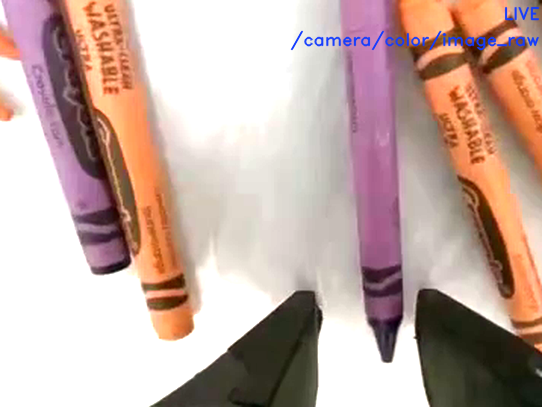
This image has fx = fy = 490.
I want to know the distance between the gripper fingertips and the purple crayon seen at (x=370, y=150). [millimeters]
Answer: 39
